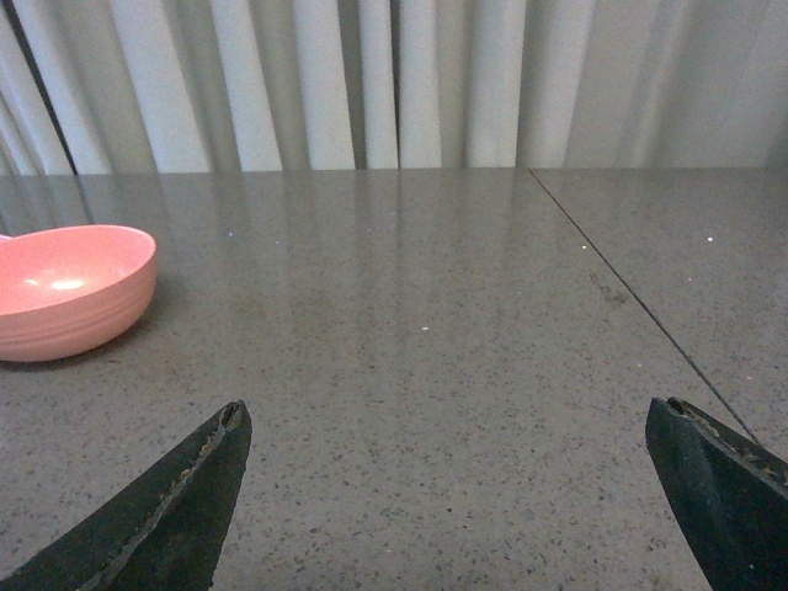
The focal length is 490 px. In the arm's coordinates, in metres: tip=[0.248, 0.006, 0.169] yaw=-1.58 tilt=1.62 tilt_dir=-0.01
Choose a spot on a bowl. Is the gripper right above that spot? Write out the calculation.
Bowl: at (53, 283)
Going straight down, the gripper lands: below the image
Error right in the image ~ -0.272 m
Error up in the image ~ 0.255 m
Image right, in the arm's axes = (cos(yaw), sin(yaw)) = (cos(-1.58), sin(-1.58)) = (-0.009, -1.000)
Image up, in the arm's axes = (-sin(yaw), cos(yaw)) = (1.000, -0.009)
Move = error right * image right + error up * image up = -0.272 * (-0.009, -1.000) + 0.255 * (1.000, -0.009) = (0.257, 0.270) m
Target = tip + move = (0.248, 0.006) + (0.257, 0.270) = (0.505, 0.276) m
Distance to move = sqrt(0.257**2 + 0.270**2) = 0.373 m
Lined up (within 0.02 m)? 0.373 >= 0.02, so no
